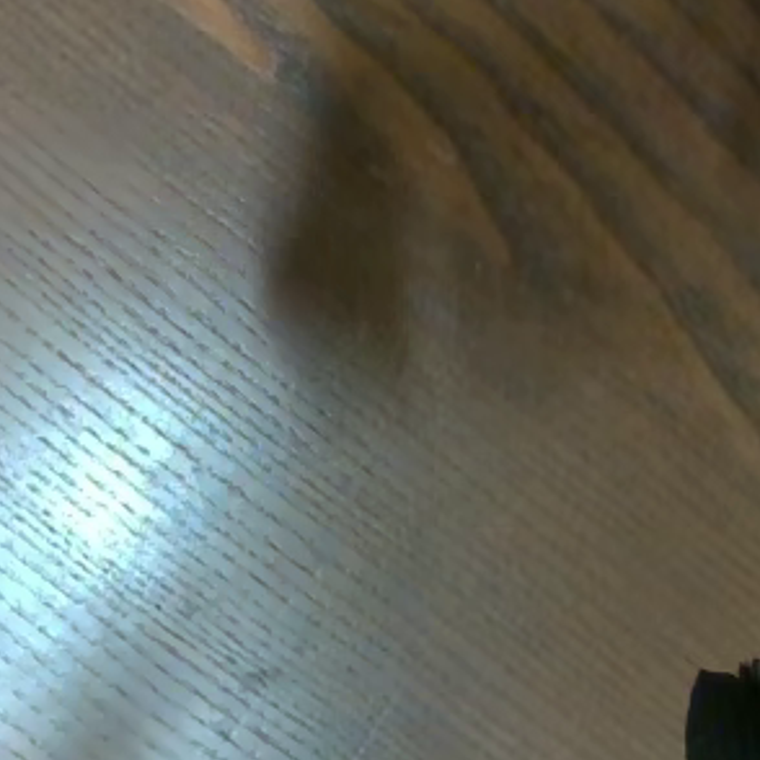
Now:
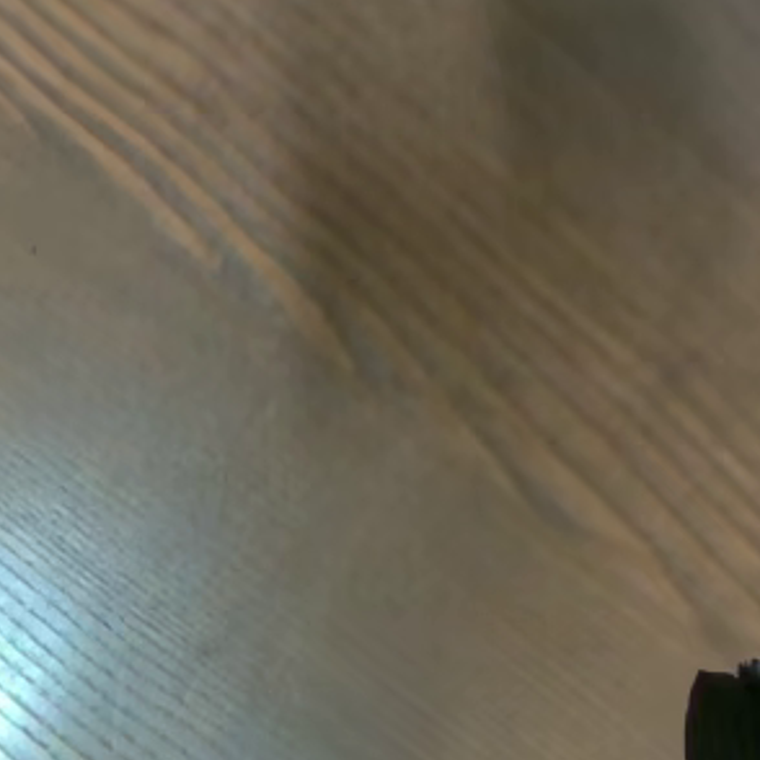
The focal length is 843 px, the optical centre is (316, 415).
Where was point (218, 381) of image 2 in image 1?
[276, 275]
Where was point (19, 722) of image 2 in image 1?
[5, 741]
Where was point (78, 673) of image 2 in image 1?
[83, 691]
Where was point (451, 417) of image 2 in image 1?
[677, 342]
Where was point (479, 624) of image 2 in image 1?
[687, 667]
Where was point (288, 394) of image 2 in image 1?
[393, 298]
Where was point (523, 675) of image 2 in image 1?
hidden
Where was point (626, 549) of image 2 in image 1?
out of view
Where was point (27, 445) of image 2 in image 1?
out of view
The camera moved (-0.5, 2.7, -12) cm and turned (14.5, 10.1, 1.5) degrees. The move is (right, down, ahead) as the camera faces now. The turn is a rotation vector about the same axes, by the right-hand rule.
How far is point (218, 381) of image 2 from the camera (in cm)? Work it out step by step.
Same point in image 1: (276, 275)
Lens distortion: small
Without the rotation = (276, 275) rotated by (-14.5, -10.1, -1.5) degrees = (124, 493)
Disparity in y = 493 - 381 = 112 px
Pixels from centre = 493 - 415 = 78 px
Depth = (focal length × move down - pixels from centre × move ahead) / disparity = (843 × 2.7 - 78 × (-12)) / 112 = (2276.1 - (-936)) / 112 = 3212.1 / 112 = 28.7 cm
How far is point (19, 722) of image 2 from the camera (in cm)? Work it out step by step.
Same point in image 1: (5, 741)
Lens distortion: small
Without the rotation = (5, 741) rotated by (-14.5, -10.1, -1.5) degrees = (-232, 1082)
Disparity in y = 1082 - 722 = 360 px
Pixels from centre = 1082 - 415 = 667 px
Depth = (focal length × move down - pixels from centre × move ahead) / disparity = (843 × 2.7 - 667 × (-12)) / 360 = (2276.1 - (-8004)) / 360 = 10280.1 / 360 = 28.6 cm
